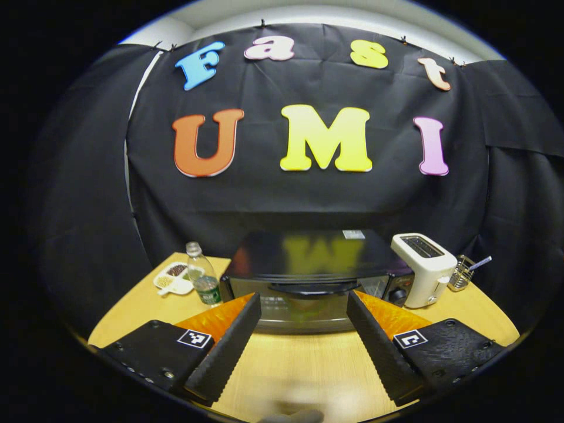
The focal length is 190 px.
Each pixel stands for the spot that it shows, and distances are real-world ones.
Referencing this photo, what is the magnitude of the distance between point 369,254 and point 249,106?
671 mm

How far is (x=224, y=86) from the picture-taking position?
56.5 cm

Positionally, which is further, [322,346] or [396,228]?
[396,228]

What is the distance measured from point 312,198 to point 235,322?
591mm

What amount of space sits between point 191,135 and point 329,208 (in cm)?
62.2

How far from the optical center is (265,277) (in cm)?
25.5

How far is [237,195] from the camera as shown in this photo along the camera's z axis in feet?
2.19

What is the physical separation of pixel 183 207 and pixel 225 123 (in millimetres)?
399

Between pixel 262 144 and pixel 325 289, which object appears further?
pixel 262 144

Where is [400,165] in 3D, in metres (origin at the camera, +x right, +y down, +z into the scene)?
(0.454, -0.210, 0.601)

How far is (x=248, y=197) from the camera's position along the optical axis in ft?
2.19

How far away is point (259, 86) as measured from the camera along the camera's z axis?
0.56 meters

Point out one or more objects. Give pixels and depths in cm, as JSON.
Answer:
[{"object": "oven", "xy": [309, 282], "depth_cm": 24.6}]

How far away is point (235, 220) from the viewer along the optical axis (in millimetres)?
688

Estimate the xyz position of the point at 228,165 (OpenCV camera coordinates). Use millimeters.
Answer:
(-196, -188, 645)

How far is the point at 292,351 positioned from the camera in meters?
0.27

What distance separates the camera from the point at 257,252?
0.33 meters

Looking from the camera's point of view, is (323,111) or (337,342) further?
(323,111)
